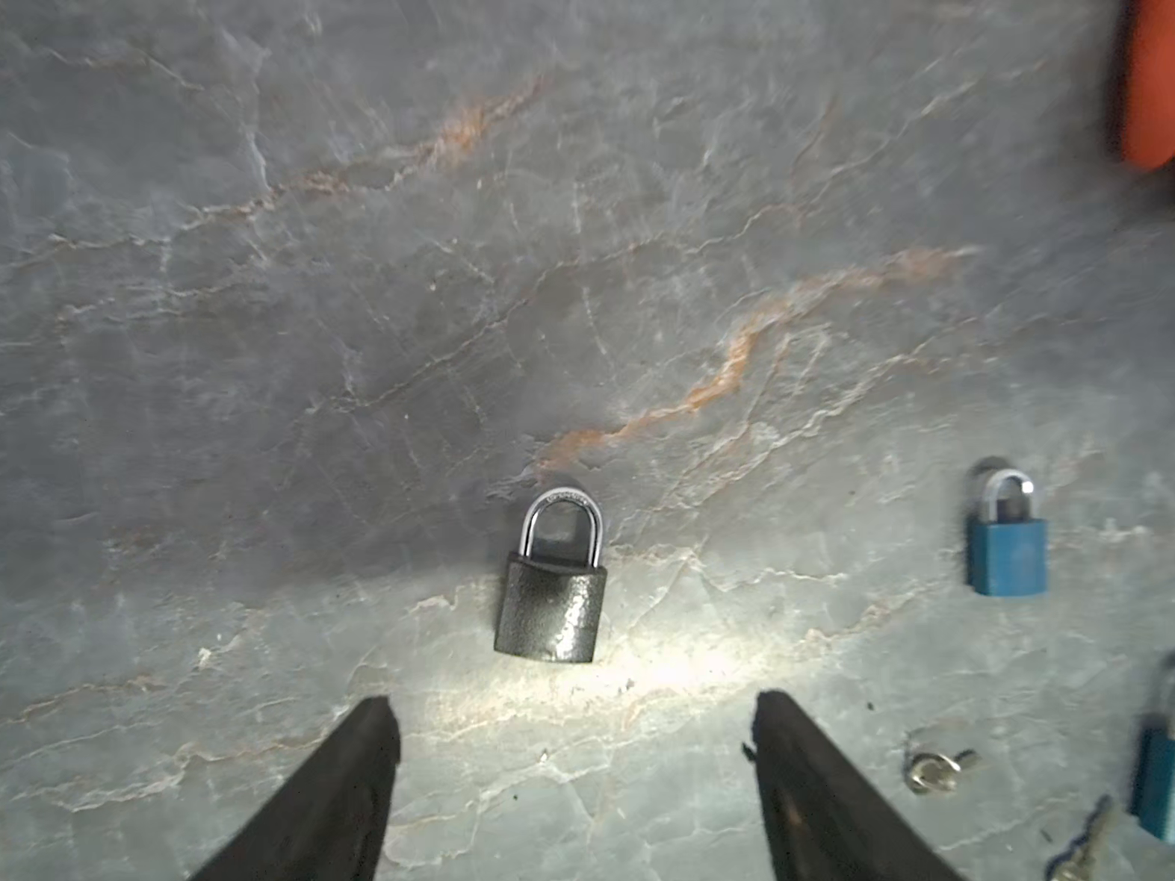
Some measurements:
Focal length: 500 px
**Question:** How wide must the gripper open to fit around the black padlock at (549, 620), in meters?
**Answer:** 0.031 meters

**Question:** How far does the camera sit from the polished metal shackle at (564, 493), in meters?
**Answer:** 0.164 meters

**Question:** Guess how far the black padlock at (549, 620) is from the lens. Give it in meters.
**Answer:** 0.158 meters

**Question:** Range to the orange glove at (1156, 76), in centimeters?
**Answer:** 17.3 centimeters

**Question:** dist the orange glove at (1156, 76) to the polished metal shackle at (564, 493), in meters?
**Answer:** 0.245 meters

